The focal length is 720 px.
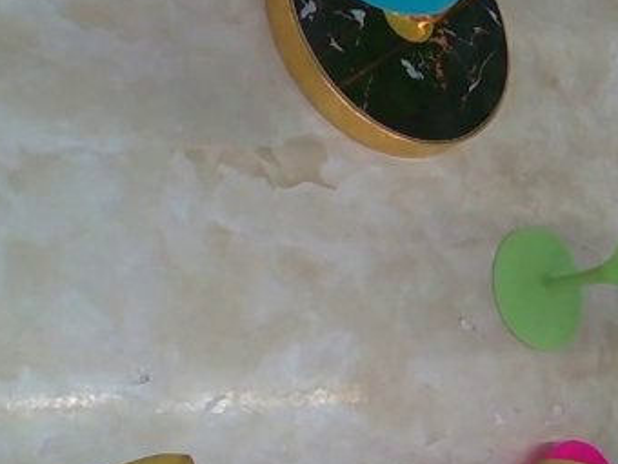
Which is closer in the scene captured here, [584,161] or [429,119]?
[429,119]

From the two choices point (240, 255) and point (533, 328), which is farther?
point (533, 328)

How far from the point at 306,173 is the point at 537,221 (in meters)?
0.164

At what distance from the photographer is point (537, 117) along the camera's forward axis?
0.459 meters

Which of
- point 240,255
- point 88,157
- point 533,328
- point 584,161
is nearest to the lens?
point 88,157

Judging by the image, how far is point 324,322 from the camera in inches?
13.56

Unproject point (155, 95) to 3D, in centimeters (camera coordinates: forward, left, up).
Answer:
(32.7, 6.9, 6.1)

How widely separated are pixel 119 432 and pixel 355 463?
11.2cm

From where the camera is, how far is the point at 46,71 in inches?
12.02

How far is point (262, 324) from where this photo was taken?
1.076ft

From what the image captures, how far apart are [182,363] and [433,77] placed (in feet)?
0.668

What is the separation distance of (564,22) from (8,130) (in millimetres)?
381

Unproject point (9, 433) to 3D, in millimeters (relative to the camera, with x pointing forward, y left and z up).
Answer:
(268, 109, -74)

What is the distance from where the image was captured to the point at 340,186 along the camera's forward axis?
1.204ft

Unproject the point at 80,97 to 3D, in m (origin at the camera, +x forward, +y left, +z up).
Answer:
(0.310, 0.096, 0.057)

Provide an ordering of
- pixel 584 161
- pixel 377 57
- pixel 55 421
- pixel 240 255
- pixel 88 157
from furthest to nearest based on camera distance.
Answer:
pixel 584 161, pixel 377 57, pixel 240 255, pixel 88 157, pixel 55 421

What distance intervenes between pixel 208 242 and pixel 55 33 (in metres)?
0.110

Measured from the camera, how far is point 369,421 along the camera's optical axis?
1.129ft

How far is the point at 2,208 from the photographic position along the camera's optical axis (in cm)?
28.4

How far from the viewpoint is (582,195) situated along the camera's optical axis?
0.464 meters

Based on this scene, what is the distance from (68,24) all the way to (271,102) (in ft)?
0.324

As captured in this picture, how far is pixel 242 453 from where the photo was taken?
0.309 m

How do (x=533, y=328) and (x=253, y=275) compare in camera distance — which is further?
(x=533, y=328)
